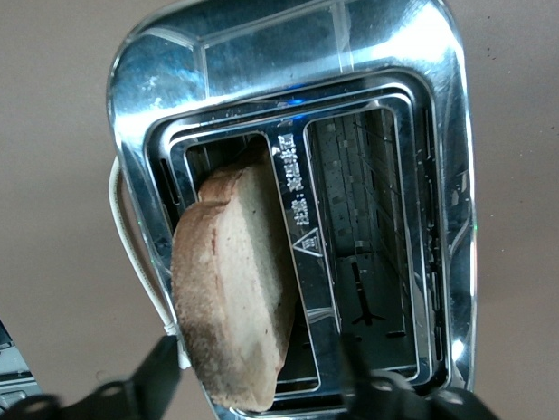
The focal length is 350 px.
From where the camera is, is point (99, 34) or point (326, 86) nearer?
point (326, 86)

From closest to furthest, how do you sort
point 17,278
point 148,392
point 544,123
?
point 148,392, point 544,123, point 17,278

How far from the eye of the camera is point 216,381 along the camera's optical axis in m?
0.127

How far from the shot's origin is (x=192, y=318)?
0.394ft

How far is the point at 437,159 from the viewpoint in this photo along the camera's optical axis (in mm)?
139

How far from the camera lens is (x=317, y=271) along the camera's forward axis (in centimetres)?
15.9

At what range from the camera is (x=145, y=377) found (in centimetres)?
11.8

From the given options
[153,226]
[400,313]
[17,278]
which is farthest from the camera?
[17,278]

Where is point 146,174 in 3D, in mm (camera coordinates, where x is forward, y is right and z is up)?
(148, -56, 15)

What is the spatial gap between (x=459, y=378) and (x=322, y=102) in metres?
0.155

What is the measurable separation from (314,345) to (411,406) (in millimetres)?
76

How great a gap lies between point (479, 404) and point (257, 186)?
4.63 inches

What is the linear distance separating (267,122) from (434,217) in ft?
0.265

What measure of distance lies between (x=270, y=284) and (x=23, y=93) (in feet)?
1.046

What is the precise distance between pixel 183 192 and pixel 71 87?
0.251 m

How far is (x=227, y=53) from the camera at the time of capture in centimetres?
13.0

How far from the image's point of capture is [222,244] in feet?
0.418

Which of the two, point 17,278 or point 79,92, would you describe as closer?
point 79,92

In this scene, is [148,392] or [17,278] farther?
[17,278]

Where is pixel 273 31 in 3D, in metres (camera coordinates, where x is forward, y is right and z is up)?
(0.126, -0.002, 0.064)

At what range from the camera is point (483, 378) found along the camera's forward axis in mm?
396

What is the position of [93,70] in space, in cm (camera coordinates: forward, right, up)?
(31.6, -16.7, 12.6)

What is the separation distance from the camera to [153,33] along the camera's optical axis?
13.1 cm
